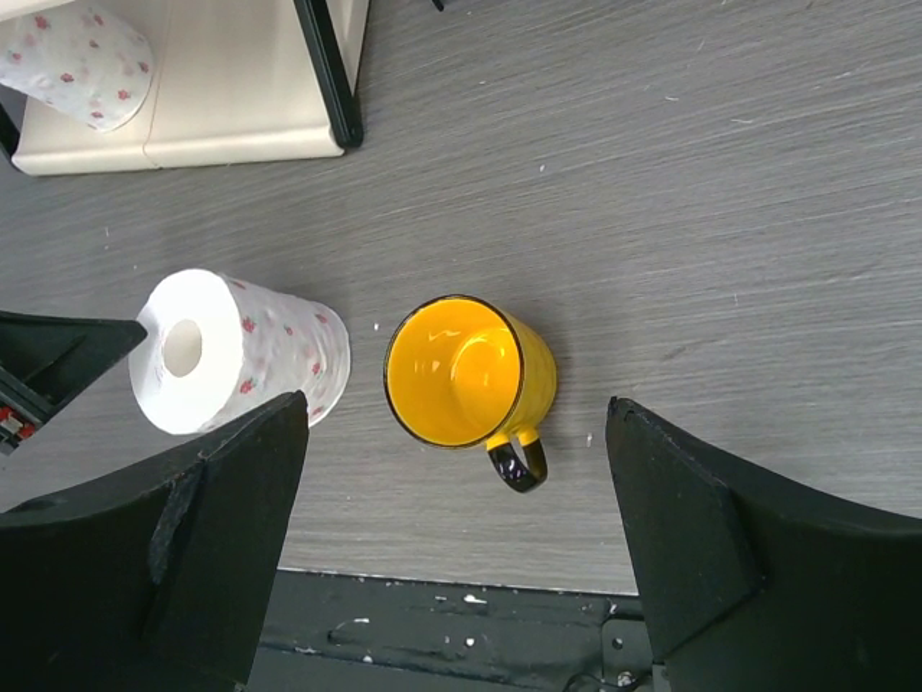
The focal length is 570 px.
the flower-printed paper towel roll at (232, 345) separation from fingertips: 246 millimeters.
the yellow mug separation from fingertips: 245 millimeters.
